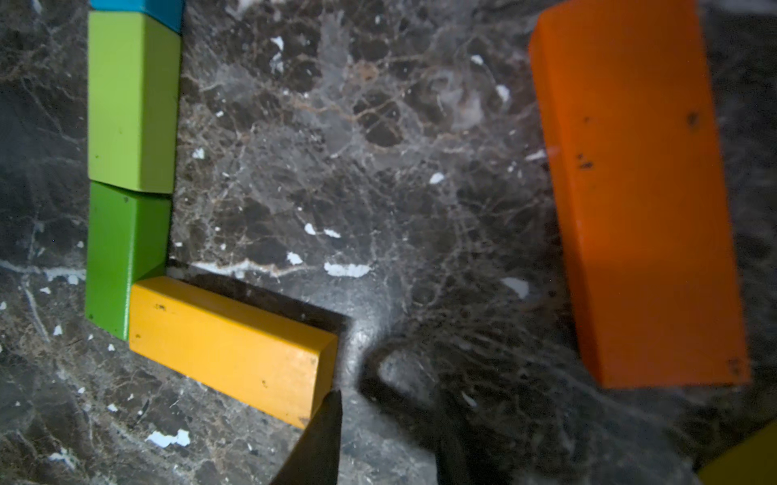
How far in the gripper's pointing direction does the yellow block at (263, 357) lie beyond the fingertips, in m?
0.008 m
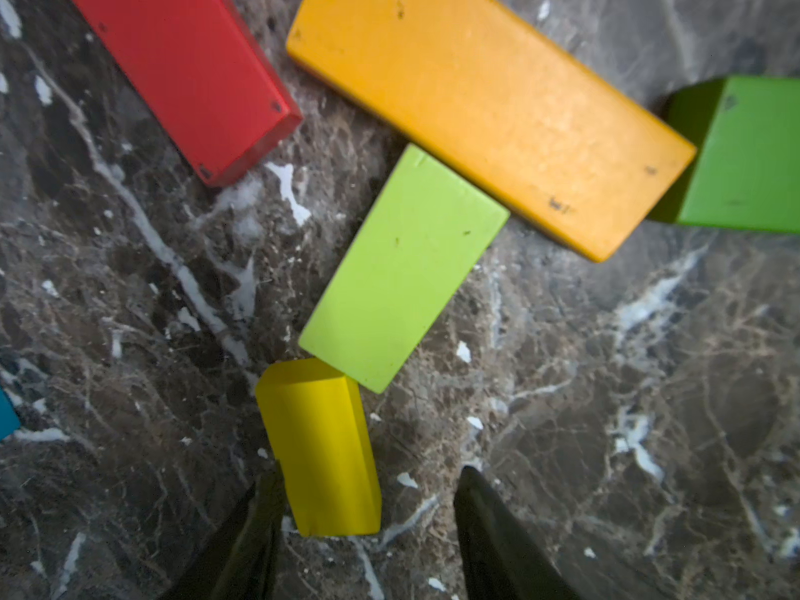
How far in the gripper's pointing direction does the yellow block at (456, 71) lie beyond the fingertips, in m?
0.024 m
